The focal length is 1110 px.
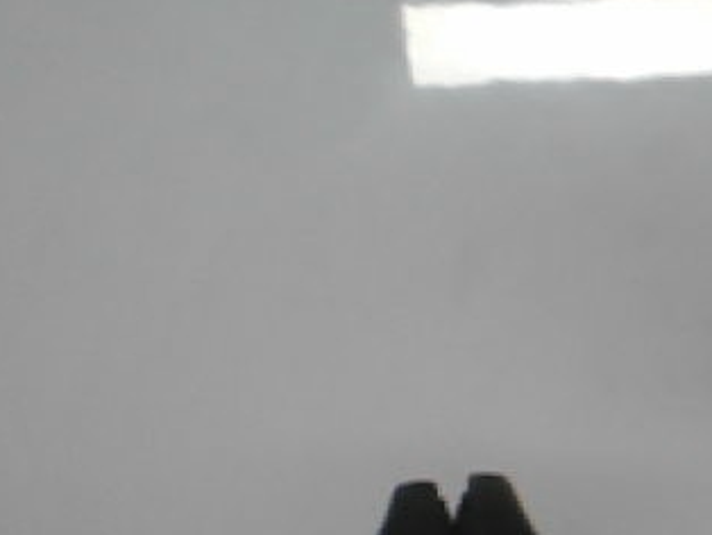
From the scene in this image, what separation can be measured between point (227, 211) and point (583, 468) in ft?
0.433

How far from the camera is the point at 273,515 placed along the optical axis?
12.46 inches

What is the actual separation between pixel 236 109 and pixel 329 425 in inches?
4.12

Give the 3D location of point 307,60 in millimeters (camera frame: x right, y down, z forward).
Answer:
(-15, -65, 352)

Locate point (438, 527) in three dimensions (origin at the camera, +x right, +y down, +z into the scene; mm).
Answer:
(8, 24, 102)

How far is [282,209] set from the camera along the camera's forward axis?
34.1 cm

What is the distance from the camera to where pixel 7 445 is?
1.119 feet

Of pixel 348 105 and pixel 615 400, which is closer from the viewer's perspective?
pixel 615 400

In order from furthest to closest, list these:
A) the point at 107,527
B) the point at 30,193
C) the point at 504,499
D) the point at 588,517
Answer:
the point at 30,193
the point at 107,527
the point at 588,517
the point at 504,499

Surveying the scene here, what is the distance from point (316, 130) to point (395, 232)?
43 millimetres

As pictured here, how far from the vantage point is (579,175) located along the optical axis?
321 mm

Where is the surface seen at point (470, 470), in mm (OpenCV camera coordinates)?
(32, 56, 306)

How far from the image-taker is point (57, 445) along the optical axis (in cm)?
33.7

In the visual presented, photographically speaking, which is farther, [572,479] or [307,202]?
[307,202]

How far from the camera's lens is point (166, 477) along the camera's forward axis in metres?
0.327

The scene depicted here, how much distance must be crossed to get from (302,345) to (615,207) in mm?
100

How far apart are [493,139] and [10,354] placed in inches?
6.30

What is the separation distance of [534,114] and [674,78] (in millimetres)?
43

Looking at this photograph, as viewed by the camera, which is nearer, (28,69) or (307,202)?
(307,202)

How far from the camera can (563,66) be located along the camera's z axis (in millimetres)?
331

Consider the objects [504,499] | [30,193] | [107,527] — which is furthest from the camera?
[30,193]

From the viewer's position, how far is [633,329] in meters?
0.306

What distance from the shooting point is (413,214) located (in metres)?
0.330
